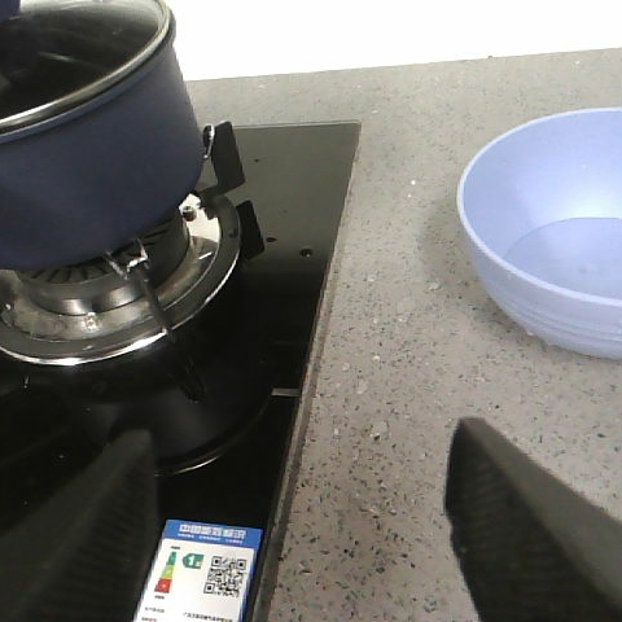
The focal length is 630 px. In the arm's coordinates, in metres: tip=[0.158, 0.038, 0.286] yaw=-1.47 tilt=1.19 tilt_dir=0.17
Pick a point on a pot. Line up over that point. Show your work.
Pot: at (53, 156)
Spot straight below the gripper: below the picture
Error right in the picture ≈ -0.116 m
Error up in the picture ≈ 0.193 m
Picture right, in the arm's axes = (cos(yaw), sin(yaw)) = (cos(-1.47), sin(-1.47)) = (0.101, -0.995)
Picture up, in the arm's axes = (-sin(yaw), cos(yaw)) = (0.995, 0.101)
Move = error right × picture right + error up × picture up = -0.116 × (0.101, -0.995) + 0.193 × (0.995, 0.101) = (0.180, 0.135) m
New position = tip + move = (0.158, 0.038) + (0.180, 0.135) = (0.338, 0.173) m
Distance to move = √(0.180² + 0.135²) = 0.225 m
Lined up before the move (within 0.02 m)? 0.225 ≥ 0.02, so no
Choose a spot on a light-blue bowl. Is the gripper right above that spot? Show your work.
Light-blue bowl: at (598, 233)
Spot straight below the gripper: below the picture
Error right in the picture ≈ 0.151 m
Error up in the picture ≈ 0.231 m
Picture right, in the arm's axes = (cos(yaw), sin(yaw)) = (cos(-1.47), sin(-1.47)) = (0.101, -0.995)
Picture up, in the arm's axes = (-sin(yaw), cos(yaw)) = (0.995, 0.101)
Move = error right × picture right + error up × picture up = 0.151 × (0.101, -0.995) + 0.231 × (0.995, 0.101) = (0.245, -0.127) m
New position = tip + move = (0.158, 0.038) + (0.245, -0.127) = (0.403, -0.089) m
Distance to move = √(0.245² + (-0.127)²) = 0.276 m
Lined up (within 0.02 m)? 0.276 ≥ 0.02, so no
